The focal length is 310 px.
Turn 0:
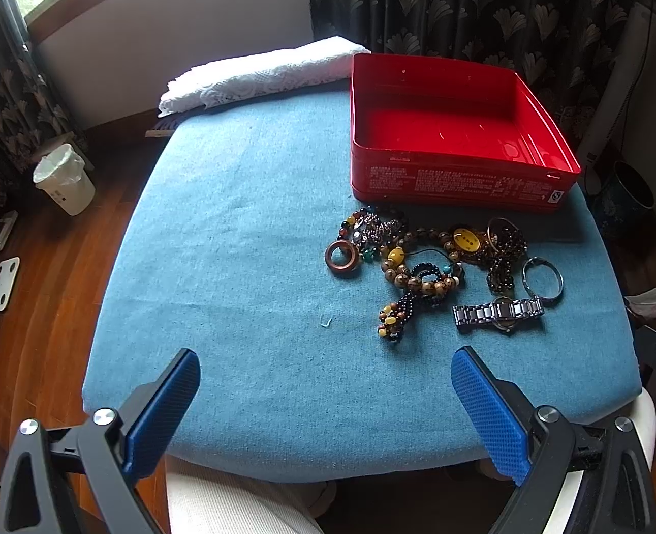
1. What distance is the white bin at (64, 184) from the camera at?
The distance between the camera and the white bin at (64, 184) comes out to 36.4 inches.
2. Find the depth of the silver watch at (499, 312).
Along the camera's viewing axis, the silver watch at (499, 312) is 9.1 inches out.
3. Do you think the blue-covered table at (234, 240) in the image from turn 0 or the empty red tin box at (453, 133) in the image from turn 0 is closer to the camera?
Between the blue-covered table at (234, 240) in the image from turn 0 and the empty red tin box at (453, 133) in the image from turn 0, the one that comes first in depth is the blue-covered table.
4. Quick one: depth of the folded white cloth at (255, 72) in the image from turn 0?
The estimated depth of the folded white cloth at (255, 72) in the image from turn 0 from the camera is 15.9 inches.
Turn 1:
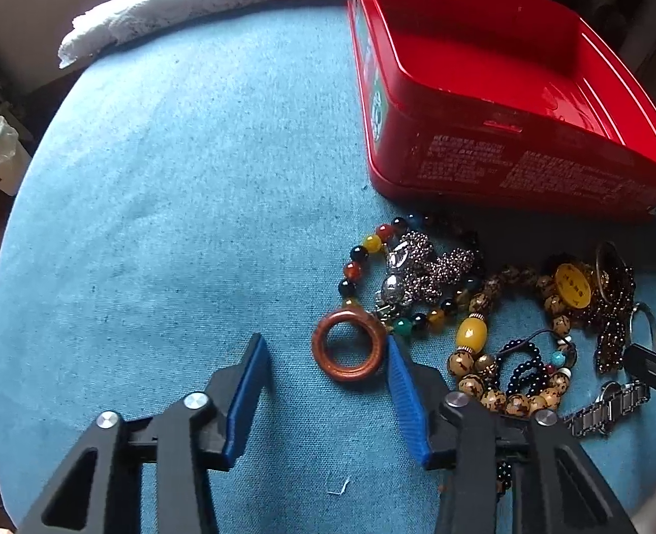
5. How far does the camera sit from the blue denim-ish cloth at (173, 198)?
From the lens, the blue denim-ish cloth at (173, 198) is about 5.7 inches away.
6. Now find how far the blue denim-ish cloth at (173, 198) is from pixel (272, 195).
The distance of pixel (272, 195) from the blue denim-ish cloth at (173, 198) is about 2.1 inches.
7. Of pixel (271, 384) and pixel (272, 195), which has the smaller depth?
Between pixel (271, 384) and pixel (272, 195), the one that comes first in depth is pixel (271, 384).
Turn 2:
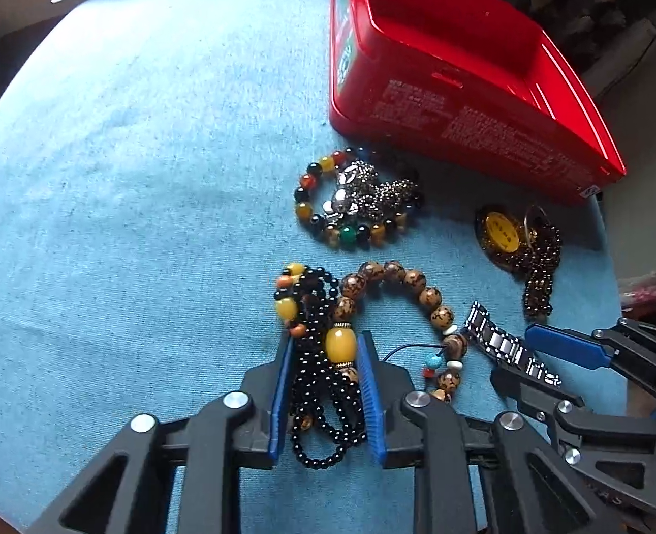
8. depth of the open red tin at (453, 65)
Looking through the camera, the open red tin at (453, 65) is about 4.4 inches away.
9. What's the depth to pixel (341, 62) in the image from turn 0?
The distance from the camera to pixel (341, 62) in the image from turn 0 is 15.9 inches.
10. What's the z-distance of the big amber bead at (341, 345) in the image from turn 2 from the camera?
From where the picture was taken, the big amber bead at (341, 345) in the image from turn 2 is about 4.6 inches away.
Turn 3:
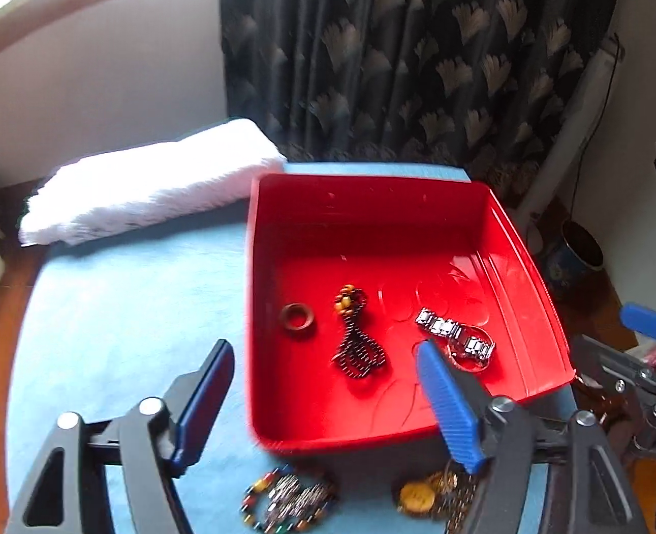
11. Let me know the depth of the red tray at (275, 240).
Judging by eye, the red tray at (275, 240) is 12.3 inches from the camera.
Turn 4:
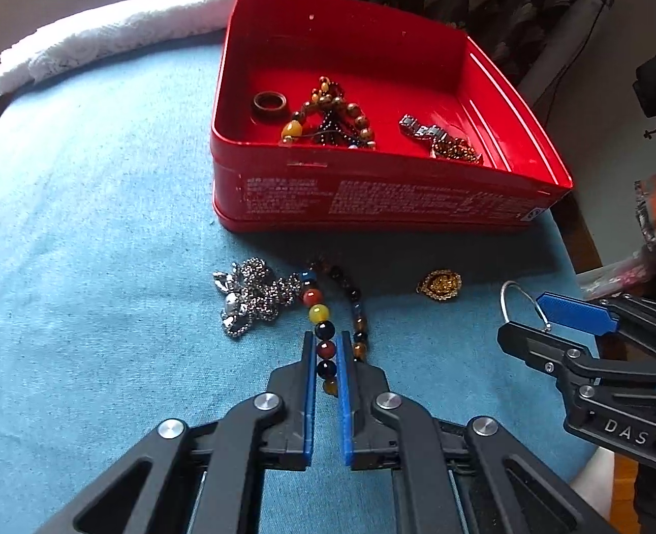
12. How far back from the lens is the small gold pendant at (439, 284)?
The range from the camera to the small gold pendant at (439, 284) is 7.3 inches.
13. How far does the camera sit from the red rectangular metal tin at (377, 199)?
The distance between the camera and the red rectangular metal tin at (377, 199) comes out to 6.3 inches.
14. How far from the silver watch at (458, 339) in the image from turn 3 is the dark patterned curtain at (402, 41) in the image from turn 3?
The direct distance between the dark patterned curtain at (402, 41) in the image from turn 3 and the silver watch at (458, 339) in the image from turn 3 works out to 30.4 inches.
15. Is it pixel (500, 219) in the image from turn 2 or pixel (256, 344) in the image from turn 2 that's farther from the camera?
Comparing how far pixel (500, 219) in the image from turn 2 and pixel (256, 344) in the image from turn 2 are from the camera, the farther is pixel (500, 219) in the image from turn 2.
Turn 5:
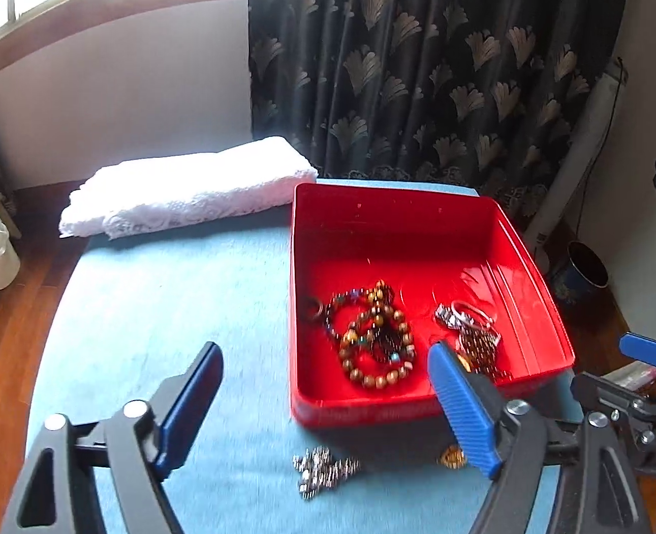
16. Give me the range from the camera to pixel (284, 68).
The distance between the camera and pixel (284, 68) comes out to 29.9 inches.
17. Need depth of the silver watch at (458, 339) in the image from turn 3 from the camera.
The distance from the camera to the silver watch at (458, 339) in the image from turn 3 is 9.9 inches.
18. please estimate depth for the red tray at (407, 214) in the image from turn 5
The estimated depth of the red tray at (407, 214) in the image from turn 5 from the camera is 14.1 inches.
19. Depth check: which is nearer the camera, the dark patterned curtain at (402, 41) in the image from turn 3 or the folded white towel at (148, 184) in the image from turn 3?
Between the folded white towel at (148, 184) in the image from turn 3 and the dark patterned curtain at (402, 41) in the image from turn 3, the nearer to the camera turns out to be the folded white towel.
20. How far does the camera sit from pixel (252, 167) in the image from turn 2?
From the lens, pixel (252, 167) in the image from turn 2 is about 5.7 inches away.
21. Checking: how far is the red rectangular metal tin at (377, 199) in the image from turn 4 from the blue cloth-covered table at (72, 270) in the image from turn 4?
The distance from the red rectangular metal tin at (377, 199) in the image from turn 4 to the blue cloth-covered table at (72, 270) in the image from turn 4 is 7.1 inches.
